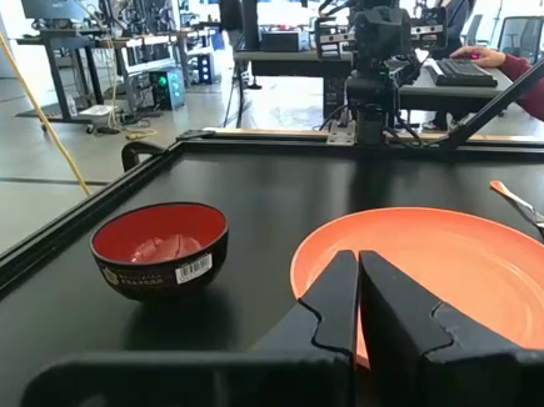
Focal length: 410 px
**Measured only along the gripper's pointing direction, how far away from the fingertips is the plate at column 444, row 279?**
24.1 cm

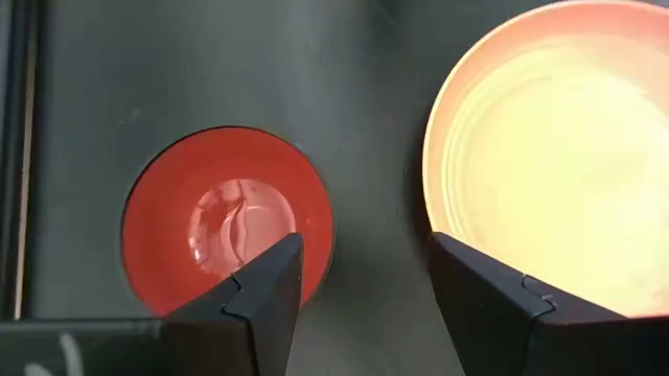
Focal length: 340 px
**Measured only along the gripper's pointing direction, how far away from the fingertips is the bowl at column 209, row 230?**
9.1 cm

